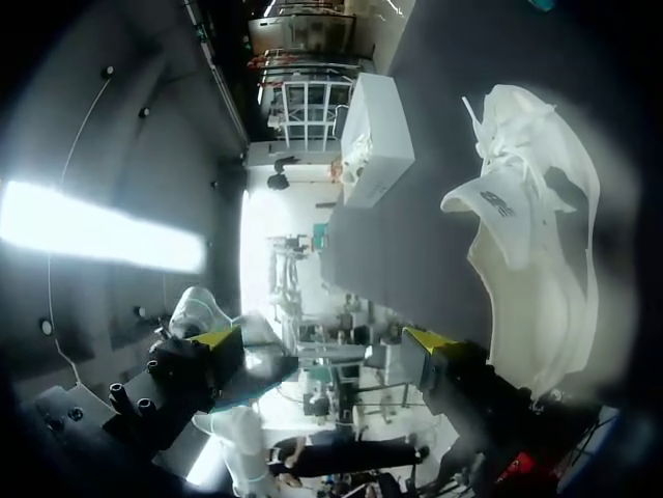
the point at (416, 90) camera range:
14 in
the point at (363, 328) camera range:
94 in
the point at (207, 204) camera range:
150 in
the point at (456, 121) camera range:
10 in
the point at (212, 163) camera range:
148 in
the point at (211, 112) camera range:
123 in
